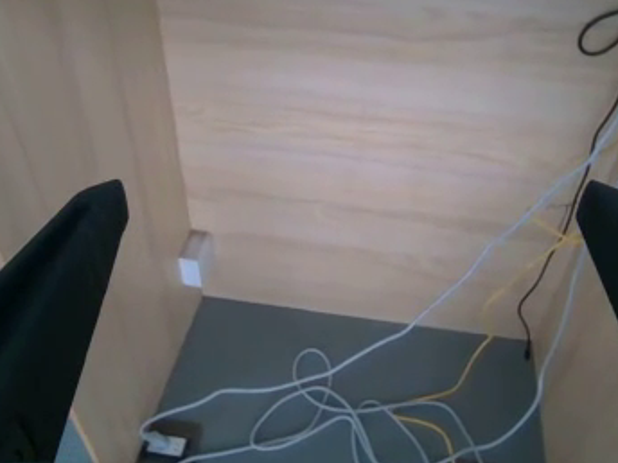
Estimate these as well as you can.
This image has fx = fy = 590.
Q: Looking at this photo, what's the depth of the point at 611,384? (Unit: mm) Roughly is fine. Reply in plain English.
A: That's 896 millimeters.
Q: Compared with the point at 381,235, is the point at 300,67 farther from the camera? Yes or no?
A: No.
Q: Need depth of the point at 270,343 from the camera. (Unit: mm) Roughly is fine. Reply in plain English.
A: 1286 millimeters from the camera.
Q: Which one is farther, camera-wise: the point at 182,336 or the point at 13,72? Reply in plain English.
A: Probably the point at 182,336.
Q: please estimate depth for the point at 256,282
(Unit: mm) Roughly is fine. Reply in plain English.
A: Roughly 1308 millimeters from the viewpoint.
